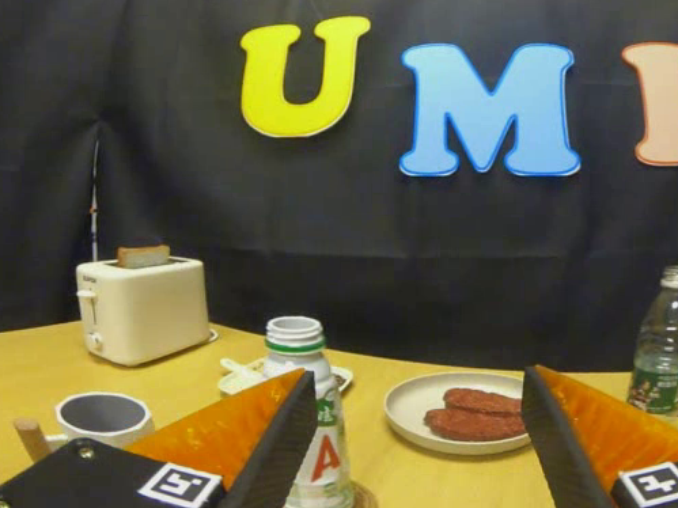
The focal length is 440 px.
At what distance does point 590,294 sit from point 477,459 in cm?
50.9

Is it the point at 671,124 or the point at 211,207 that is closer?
the point at 671,124

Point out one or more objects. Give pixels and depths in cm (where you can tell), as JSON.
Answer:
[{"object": "white toaster", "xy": [141, 310], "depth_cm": 73.0}, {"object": "small white bottle", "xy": [315, 427]}, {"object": "grey cup", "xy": [101, 419], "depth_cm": 30.1}, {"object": "clear plastic water bottle", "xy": [667, 359]}, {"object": "small white dish", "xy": [243, 376]}, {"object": "white plate", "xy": [408, 416]}]

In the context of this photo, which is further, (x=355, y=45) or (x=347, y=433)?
(x=355, y=45)

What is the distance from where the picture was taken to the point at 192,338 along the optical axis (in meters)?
0.827

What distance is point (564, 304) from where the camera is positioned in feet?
2.538

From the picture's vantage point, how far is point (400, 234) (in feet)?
2.965

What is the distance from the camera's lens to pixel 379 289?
0.936 metres

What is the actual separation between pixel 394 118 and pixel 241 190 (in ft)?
1.421

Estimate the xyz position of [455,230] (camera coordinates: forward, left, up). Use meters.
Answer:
(0.852, -0.228, 0.052)

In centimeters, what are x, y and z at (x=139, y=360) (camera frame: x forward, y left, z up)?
(70.7, 35.4, -21.9)

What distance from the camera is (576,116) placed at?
723 mm

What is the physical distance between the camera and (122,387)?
23.58 inches

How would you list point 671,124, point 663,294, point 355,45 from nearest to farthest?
point 663,294
point 671,124
point 355,45

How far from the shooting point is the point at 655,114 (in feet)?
2.130

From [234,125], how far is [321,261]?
0.461 metres

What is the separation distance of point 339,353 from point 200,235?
569 millimetres

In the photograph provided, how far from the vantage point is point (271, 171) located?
1.038 metres
